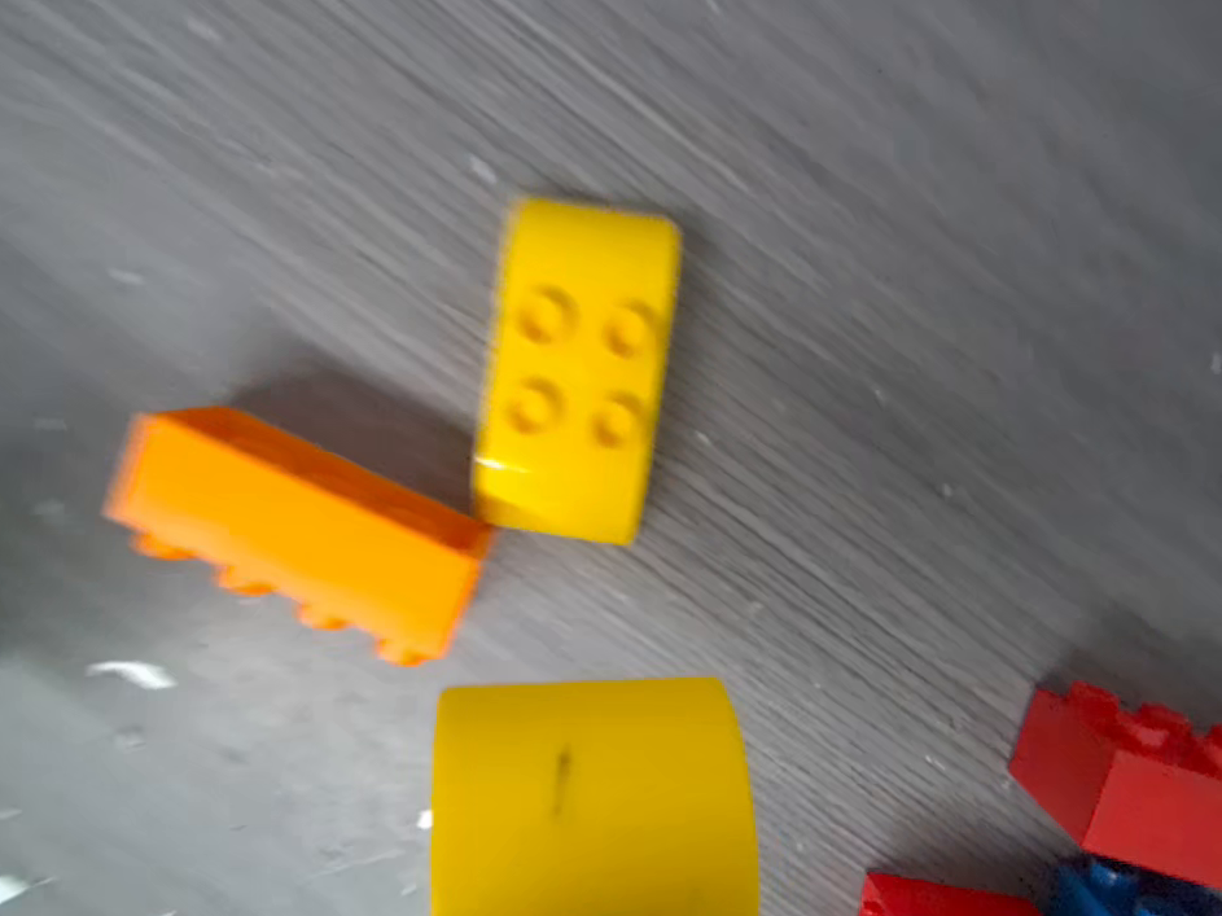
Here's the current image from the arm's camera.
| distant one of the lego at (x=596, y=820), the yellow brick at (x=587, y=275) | yellow brick |
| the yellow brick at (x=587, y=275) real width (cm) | 3.1 |
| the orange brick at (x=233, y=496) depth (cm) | 15.3 |
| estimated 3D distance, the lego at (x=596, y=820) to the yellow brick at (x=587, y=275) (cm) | 10.0 |
